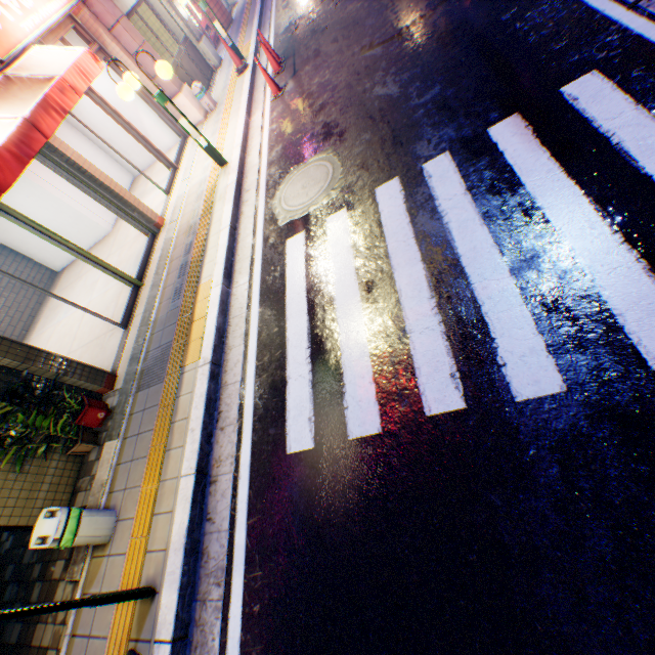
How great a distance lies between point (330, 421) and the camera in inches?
129

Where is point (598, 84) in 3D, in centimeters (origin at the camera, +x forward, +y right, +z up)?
(336, 278, 249)

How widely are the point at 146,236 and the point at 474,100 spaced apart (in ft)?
24.2

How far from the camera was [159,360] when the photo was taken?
5.10 m

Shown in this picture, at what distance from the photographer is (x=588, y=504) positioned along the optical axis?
2039mm

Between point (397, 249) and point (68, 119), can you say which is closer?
point (397, 249)

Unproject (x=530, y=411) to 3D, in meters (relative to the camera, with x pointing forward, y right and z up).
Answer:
(2.41, 1.50, -0.62)

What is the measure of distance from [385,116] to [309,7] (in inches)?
326

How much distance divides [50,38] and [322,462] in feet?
32.9

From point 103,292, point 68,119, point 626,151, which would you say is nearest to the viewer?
point 626,151

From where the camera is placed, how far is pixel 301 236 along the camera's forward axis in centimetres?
493

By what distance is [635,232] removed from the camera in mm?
2576

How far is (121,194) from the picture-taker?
680 centimetres

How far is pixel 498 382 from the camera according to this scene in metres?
2.62

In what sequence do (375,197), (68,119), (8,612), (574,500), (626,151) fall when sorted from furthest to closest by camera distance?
(68,119) → (375,197) → (626,151) → (8,612) → (574,500)

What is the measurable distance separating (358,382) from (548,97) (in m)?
3.77

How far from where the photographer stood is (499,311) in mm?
2861

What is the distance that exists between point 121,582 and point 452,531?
3.53 metres

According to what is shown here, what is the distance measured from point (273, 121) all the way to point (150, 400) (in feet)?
21.6

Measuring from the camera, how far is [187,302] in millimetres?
5438

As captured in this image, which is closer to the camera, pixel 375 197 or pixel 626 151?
pixel 626 151

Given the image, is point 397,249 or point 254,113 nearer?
point 397,249

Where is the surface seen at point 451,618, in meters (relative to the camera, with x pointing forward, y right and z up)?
(2.14, 0.81, -1.90)
